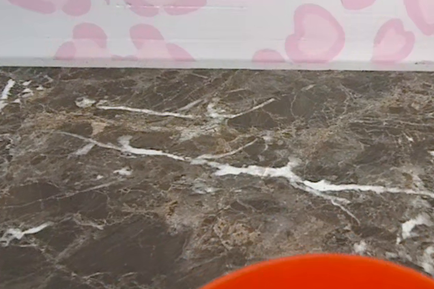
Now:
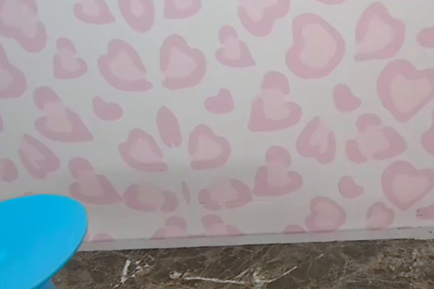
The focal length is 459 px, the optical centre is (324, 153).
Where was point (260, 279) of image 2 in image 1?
[218, 113]
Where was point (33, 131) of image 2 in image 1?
out of view
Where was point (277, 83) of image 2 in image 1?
out of view
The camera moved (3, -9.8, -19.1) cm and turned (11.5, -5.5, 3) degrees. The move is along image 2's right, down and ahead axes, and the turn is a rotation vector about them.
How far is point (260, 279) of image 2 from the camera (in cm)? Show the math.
In image 1: (218, 113)
Lens distortion: small, but non-square pixels can throw off triangulation
Depth by eye ≈ 57.4 cm
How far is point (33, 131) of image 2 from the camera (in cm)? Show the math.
In image 1: out of view, so can't triangulate
Depth by eye ≈ 59.8 cm
